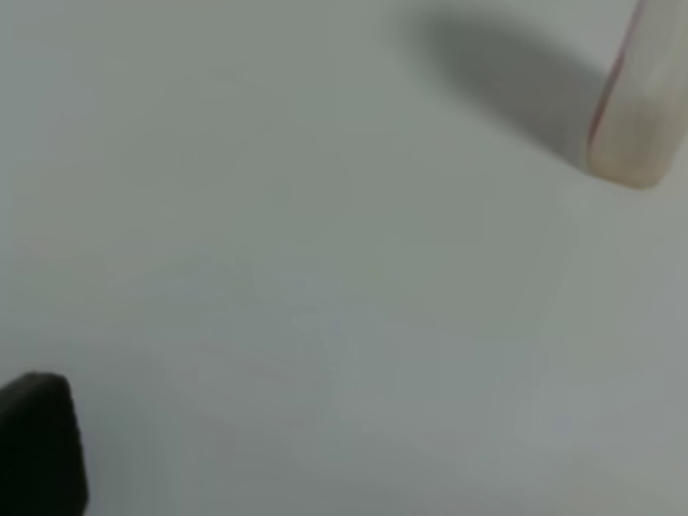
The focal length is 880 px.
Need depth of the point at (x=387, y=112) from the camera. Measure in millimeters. Approximately 457 mm
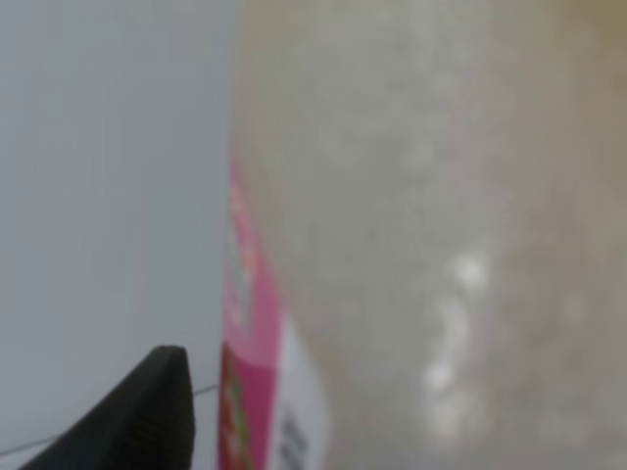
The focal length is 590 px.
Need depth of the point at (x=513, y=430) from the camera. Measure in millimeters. Approximately 132 mm
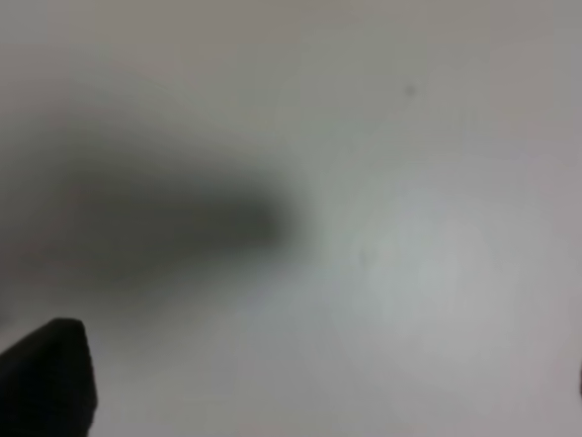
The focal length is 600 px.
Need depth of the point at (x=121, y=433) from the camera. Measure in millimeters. Approximately 160 mm
